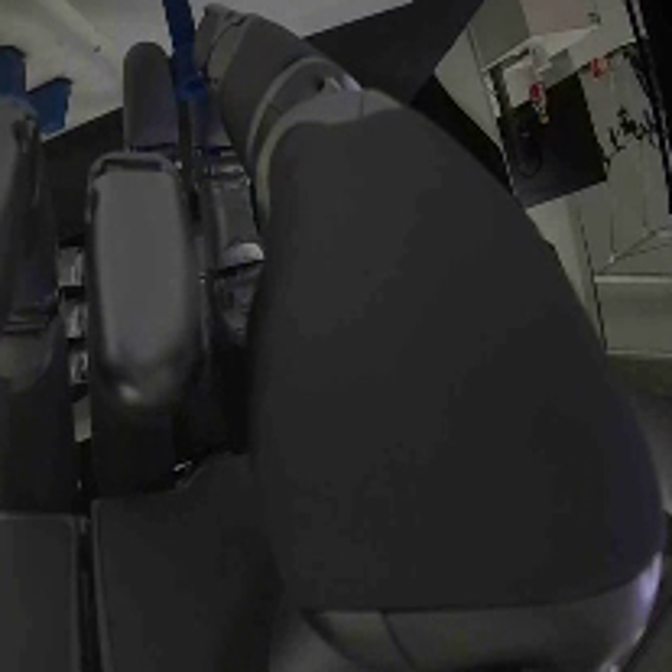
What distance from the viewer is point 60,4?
4.44 inches

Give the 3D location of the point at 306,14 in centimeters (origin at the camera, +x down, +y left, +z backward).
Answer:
(-13.1, 1.4, -19.6)

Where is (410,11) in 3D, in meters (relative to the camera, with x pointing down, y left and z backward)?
(-0.167, -0.052, -0.249)

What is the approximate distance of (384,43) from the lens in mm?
292

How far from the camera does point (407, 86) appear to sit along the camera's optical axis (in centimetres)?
45.3

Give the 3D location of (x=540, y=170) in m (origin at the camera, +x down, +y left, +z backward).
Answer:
(-0.454, -0.764, -1.467)

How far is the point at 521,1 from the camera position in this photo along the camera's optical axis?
1.134 meters

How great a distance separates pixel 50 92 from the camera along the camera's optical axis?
0.509 ft

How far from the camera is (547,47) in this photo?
4.405ft

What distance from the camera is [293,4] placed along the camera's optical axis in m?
0.179

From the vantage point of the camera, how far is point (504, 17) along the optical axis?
119.4 centimetres

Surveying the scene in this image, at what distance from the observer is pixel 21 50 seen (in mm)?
125
